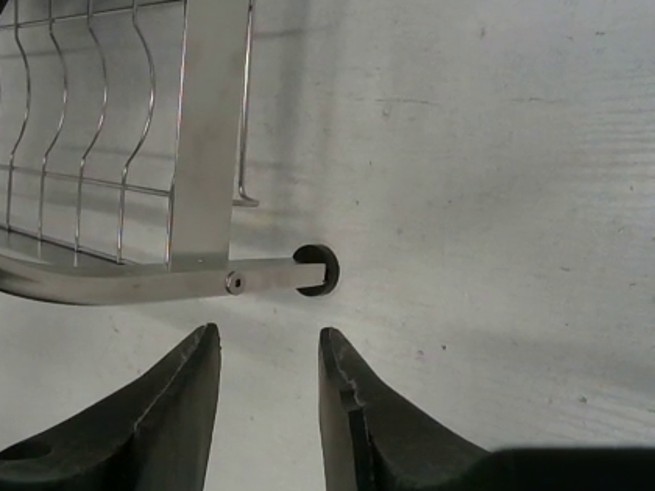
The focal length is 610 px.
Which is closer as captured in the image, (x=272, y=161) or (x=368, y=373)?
(x=368, y=373)

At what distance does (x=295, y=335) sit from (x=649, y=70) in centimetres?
17.6

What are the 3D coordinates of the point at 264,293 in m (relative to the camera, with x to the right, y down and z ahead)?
(-0.031, 0.024, 0.299)

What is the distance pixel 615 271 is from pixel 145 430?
17.1 centimetres

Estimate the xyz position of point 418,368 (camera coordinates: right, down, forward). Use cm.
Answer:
(3.7, 5.0, 24.8)

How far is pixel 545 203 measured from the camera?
217mm

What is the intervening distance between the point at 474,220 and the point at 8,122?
1.253 feet

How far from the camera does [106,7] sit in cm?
37.3

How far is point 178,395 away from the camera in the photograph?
0.10 metres

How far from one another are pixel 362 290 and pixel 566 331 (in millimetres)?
85

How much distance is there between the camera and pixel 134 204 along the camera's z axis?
0.36 metres

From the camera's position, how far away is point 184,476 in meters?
0.10

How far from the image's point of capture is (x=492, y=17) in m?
0.23

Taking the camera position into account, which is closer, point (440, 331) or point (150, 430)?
point (150, 430)

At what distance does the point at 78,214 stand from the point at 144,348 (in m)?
0.10

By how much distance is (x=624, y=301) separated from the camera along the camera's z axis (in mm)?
202

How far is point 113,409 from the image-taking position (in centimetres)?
9.0

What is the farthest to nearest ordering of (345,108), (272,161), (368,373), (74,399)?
1. (74,399)
2. (272,161)
3. (345,108)
4. (368,373)

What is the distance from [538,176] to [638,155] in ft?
0.10

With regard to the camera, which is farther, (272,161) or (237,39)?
(272,161)

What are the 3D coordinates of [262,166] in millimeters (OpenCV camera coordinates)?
(-32, -38, 297)

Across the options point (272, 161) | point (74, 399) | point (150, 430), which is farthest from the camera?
point (74, 399)

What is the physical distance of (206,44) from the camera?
218mm
